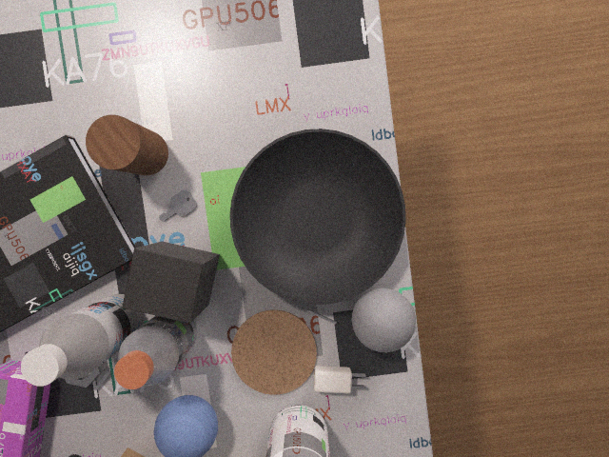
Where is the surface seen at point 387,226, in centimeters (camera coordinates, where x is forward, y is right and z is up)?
(49.1, 8.9, 0.3)

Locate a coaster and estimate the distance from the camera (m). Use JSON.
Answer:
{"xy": [274, 352], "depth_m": 0.519}

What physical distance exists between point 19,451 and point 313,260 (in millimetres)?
372

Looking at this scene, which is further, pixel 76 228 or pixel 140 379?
pixel 76 228

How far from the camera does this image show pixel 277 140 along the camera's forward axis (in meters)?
0.469

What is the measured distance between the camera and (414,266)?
1.169 metres

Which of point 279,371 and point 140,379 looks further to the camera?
point 279,371

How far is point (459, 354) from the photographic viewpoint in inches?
46.49

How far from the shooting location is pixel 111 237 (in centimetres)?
49.8

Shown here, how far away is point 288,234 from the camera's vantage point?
0.512 m

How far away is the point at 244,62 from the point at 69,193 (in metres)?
0.237

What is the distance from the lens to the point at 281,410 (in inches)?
20.47

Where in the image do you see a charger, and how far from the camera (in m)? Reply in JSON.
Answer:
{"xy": [335, 379], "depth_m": 0.503}

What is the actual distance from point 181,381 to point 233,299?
112 millimetres

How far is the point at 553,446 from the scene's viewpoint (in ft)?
3.912

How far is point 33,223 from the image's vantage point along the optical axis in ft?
1.634

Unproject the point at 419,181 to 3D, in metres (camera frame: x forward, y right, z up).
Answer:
(1.158, 0.289, 0.119)

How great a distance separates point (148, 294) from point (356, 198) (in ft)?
0.779
